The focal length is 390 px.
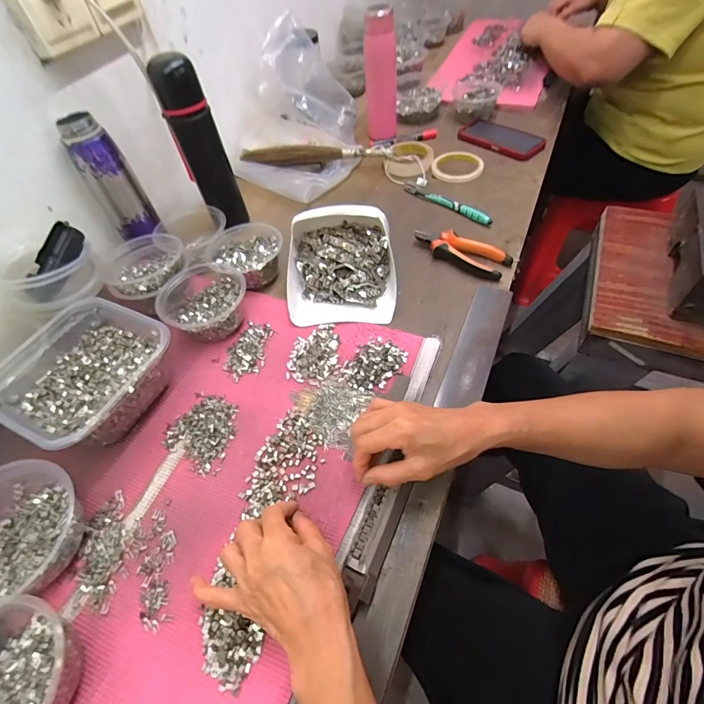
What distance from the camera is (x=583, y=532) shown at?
1.726ft

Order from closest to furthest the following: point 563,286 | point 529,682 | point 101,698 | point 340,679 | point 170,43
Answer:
point 340,679 → point 101,698 → point 529,682 → point 170,43 → point 563,286

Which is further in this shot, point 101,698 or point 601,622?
point 601,622

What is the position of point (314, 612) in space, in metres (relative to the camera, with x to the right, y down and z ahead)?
(-0.027, 0.191, 0.282)

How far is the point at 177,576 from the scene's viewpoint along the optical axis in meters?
0.37

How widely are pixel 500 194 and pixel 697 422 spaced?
0.49 meters

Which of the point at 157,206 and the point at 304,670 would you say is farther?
the point at 157,206

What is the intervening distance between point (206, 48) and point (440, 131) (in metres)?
0.49

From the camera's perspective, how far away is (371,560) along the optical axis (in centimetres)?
35.4

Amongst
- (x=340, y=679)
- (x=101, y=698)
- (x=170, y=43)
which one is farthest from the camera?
(x=170, y=43)

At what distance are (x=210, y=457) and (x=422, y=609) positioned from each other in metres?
0.36

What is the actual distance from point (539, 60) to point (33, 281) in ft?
3.84

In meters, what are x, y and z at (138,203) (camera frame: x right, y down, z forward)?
(-0.335, -0.233, 0.607)

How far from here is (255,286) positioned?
0.59 m

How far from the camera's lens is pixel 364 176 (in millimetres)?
745

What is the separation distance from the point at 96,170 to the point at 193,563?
1.771 feet

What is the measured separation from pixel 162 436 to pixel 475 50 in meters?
1.25

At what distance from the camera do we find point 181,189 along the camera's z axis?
0.75 m

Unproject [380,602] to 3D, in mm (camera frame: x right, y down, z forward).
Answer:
(26, 228, 351)

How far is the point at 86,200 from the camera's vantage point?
60.2cm

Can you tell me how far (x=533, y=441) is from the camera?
1.192 feet

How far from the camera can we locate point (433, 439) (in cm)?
34.1

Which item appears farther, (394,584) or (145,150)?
(145,150)
